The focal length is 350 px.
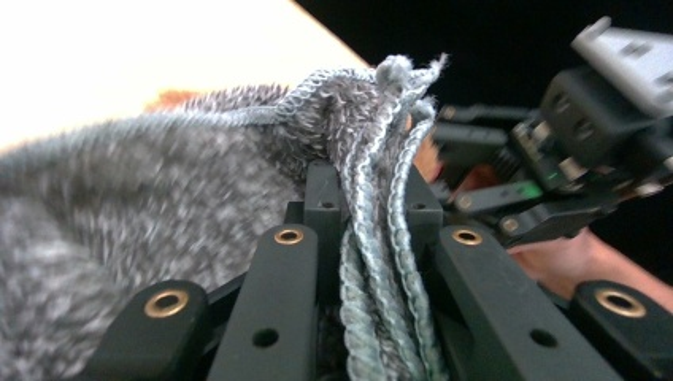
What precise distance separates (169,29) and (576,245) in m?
0.358

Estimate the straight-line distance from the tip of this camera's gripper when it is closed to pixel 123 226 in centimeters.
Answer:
9.8

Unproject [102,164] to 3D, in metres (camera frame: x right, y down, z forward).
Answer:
(-0.094, -0.011, 0.137)

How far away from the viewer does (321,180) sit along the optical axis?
9.8cm

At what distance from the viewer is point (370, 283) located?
0.077 metres

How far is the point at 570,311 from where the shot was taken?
6.0 cm

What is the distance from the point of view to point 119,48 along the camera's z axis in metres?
0.265

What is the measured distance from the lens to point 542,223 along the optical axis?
156 millimetres

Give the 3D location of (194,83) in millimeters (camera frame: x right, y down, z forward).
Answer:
(-117, -88, 282)

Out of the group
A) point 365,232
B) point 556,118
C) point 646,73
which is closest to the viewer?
point 365,232

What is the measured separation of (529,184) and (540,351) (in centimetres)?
14.2

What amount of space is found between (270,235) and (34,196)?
0.359 ft

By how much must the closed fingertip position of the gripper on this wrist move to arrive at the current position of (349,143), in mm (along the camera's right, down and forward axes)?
(-1, -9, -6)

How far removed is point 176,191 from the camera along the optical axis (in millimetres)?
149

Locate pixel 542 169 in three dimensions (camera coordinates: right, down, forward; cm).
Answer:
(10.2, -1.1, 17.1)

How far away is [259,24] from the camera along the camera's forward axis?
1.216 ft

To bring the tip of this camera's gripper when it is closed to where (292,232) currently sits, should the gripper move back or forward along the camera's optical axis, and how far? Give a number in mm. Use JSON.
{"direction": "back", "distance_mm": 30}

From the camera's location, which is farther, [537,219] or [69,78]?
[69,78]

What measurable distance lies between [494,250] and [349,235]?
0.033 meters

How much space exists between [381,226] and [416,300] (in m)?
0.019

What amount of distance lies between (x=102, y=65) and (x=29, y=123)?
69 mm

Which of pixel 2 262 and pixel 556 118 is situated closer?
pixel 2 262

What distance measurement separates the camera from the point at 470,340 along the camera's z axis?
6.3cm

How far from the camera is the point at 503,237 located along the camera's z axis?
0.521ft

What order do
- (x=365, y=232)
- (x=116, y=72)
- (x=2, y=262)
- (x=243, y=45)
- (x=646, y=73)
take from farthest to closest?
(x=243, y=45) → (x=116, y=72) → (x=646, y=73) → (x=2, y=262) → (x=365, y=232)

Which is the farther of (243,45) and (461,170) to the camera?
(243,45)

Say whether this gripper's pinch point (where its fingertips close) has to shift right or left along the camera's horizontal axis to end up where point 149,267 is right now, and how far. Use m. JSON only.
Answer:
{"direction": "left", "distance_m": 0.080}
